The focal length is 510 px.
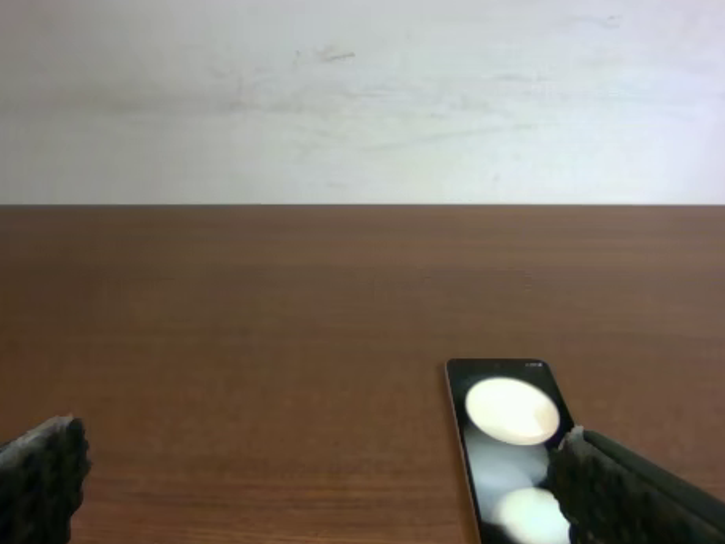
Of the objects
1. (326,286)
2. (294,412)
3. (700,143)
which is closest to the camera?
(294,412)

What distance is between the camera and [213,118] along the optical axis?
576mm

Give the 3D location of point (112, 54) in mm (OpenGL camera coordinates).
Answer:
(-275, 239, -542)

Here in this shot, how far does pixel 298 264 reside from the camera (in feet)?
1.64

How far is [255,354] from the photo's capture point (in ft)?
1.25

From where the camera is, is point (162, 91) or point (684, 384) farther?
point (162, 91)

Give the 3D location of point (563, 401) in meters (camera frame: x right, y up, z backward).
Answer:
(0.131, -0.085, -0.340)

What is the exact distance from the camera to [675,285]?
0.47 meters

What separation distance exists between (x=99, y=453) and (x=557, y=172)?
538 mm

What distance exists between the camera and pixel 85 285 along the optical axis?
1.536 ft

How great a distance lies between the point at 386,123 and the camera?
577mm

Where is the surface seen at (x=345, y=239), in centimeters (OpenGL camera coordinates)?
(-1.9, 3.4, -54.5)

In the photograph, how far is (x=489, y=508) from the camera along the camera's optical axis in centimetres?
27.2

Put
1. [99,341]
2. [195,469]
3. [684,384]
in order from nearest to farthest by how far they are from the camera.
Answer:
1. [195,469]
2. [684,384]
3. [99,341]

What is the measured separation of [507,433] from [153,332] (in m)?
0.28

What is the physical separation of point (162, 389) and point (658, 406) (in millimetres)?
330

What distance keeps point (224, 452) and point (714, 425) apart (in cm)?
30.2

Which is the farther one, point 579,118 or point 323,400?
point 579,118

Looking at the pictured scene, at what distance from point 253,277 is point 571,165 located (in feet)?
1.26

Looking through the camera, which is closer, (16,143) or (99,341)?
(99,341)

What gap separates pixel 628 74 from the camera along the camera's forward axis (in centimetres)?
54.8

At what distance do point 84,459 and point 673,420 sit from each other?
1.135 feet

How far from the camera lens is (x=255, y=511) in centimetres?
27.0
